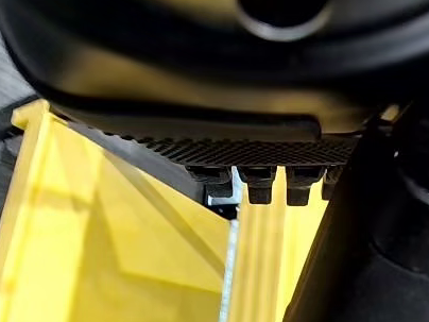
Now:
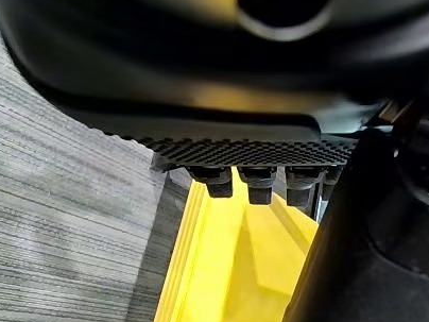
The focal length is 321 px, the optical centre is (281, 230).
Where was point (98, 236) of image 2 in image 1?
out of view
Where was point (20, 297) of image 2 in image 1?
out of view
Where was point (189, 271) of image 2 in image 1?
[20, 258]
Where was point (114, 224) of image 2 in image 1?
out of view
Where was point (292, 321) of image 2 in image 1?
on the gripper
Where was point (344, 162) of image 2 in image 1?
on the gripper
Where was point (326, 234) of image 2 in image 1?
on the gripper
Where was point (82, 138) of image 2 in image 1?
out of view
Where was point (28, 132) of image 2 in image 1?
out of view
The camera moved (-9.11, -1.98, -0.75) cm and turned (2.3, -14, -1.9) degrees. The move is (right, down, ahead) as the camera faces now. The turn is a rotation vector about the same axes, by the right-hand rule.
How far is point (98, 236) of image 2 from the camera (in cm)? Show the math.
In image 1: out of view, so can't triangulate
Depth ≈ 57.5 cm
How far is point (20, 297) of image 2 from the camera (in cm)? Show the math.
In image 1: out of view, so can't triangulate
Depth ≈ 49.2 cm
